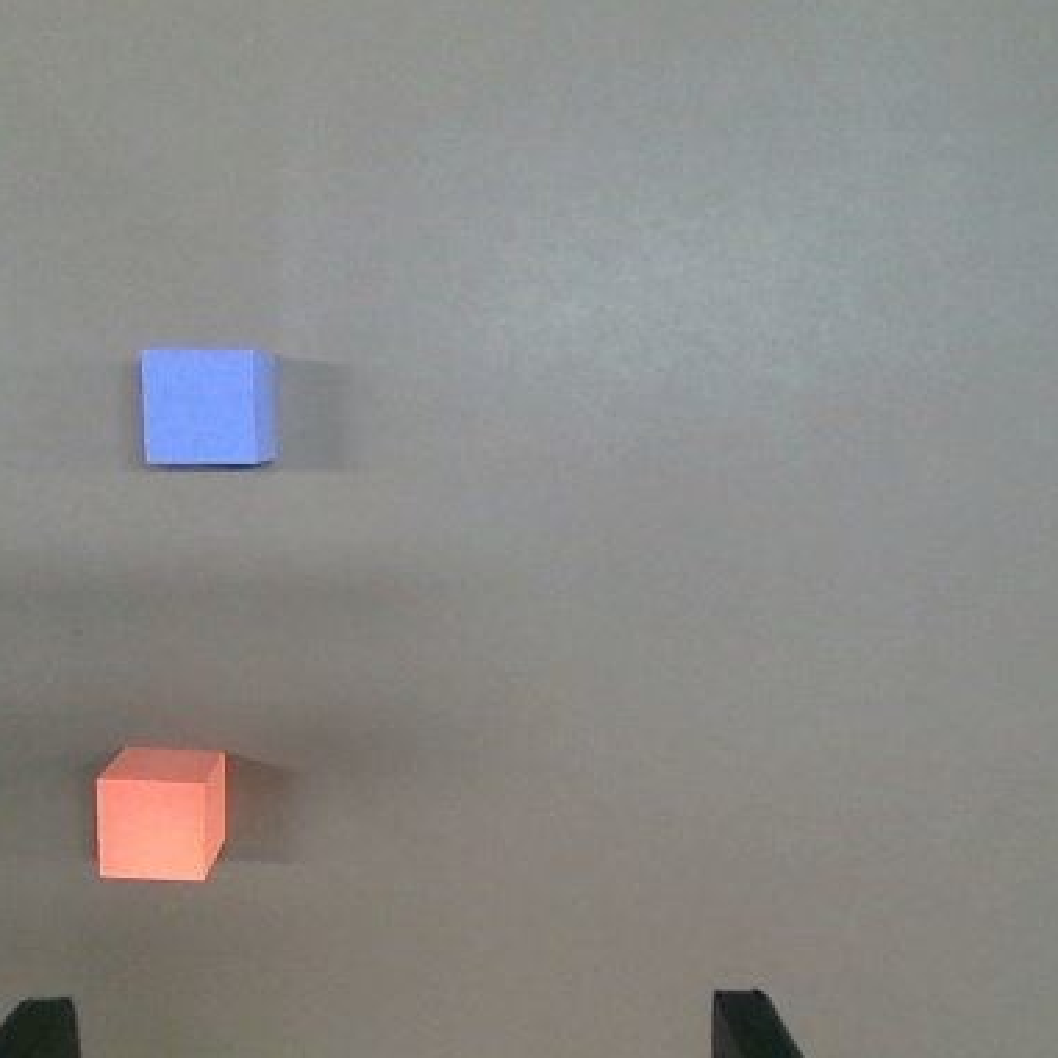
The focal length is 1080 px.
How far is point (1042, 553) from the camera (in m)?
0.638
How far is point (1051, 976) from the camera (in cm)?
69.4
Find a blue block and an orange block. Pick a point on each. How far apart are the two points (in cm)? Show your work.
Blue block: pixel (204, 395), depth ≈ 56.7 cm
Orange block: pixel (162, 798), depth ≈ 61.1 cm
Gap in the image plane ≈ 22.3 cm
Depth gap = 61.1 - 56.7 = 4.4 cm
Straight-line distance = √(gap in the image plane² + depth gap²) = √(22.3² + 4.4²) = 22.7 cm
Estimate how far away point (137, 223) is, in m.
0.607
